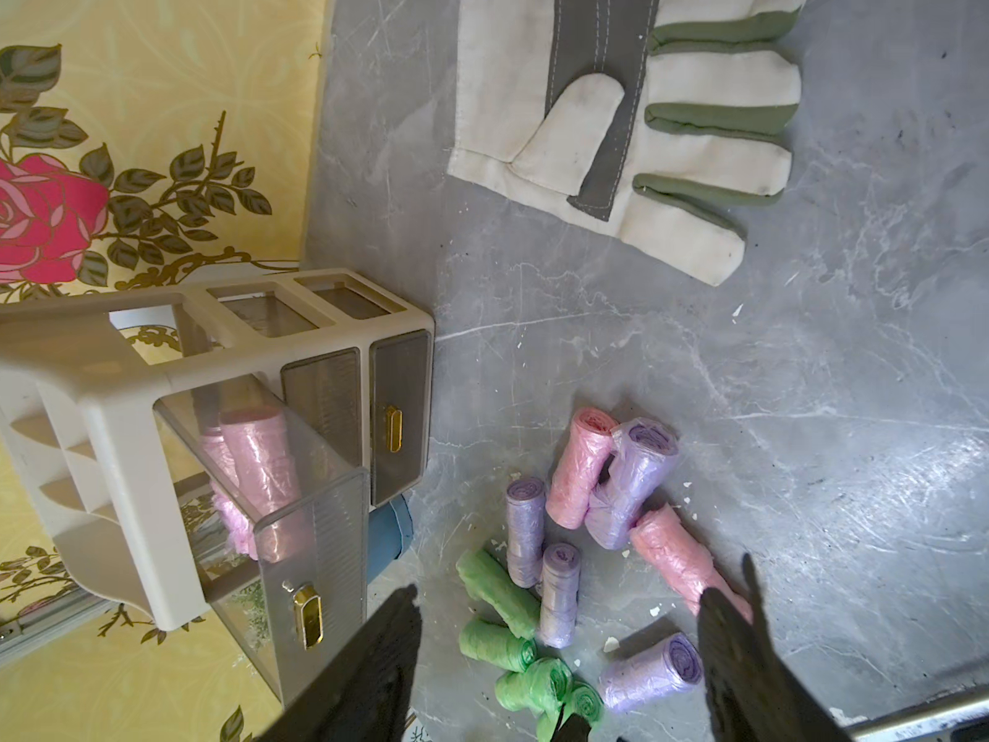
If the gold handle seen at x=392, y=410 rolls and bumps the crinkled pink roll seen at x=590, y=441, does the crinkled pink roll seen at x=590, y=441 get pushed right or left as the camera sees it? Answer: right
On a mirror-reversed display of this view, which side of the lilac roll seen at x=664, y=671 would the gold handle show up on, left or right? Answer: right
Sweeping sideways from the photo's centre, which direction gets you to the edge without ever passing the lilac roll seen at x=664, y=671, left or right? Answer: left
